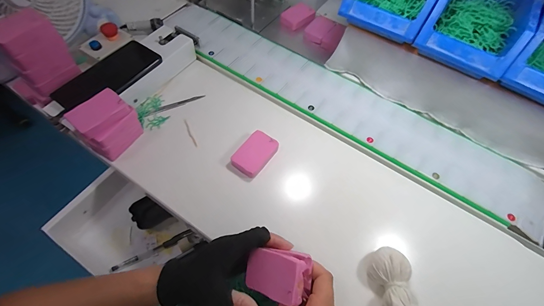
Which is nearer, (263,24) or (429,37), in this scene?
(429,37)

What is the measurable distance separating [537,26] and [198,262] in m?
0.510

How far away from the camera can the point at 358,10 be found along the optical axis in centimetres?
43.3

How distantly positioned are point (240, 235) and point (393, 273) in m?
0.196

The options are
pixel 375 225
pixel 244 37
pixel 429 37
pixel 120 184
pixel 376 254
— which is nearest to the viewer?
pixel 376 254

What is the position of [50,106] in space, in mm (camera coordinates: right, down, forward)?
(-334, -70, 418)

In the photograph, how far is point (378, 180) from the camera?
2.447 feet

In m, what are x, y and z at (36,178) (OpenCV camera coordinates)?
(-1.223, 0.135, 1.435)

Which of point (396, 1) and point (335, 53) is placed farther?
point (335, 53)

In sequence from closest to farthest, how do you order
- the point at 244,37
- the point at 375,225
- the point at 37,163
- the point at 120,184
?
the point at 120,184
the point at 244,37
the point at 375,225
the point at 37,163

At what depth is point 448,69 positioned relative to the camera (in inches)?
17.19

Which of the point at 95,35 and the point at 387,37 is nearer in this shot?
the point at 387,37

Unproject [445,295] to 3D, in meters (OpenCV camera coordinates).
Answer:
(0.388, 0.320, 0.617)

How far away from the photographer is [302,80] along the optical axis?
525mm

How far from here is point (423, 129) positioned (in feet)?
1.581

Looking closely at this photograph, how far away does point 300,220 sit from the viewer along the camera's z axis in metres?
0.792

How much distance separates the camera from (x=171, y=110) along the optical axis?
0.489m

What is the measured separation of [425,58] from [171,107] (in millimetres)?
429

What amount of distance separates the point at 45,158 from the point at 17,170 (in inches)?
5.47

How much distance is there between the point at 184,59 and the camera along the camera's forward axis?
20.62 inches

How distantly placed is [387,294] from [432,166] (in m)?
0.221

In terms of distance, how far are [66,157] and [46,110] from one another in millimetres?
1290

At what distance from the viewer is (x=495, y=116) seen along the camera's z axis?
1.450ft
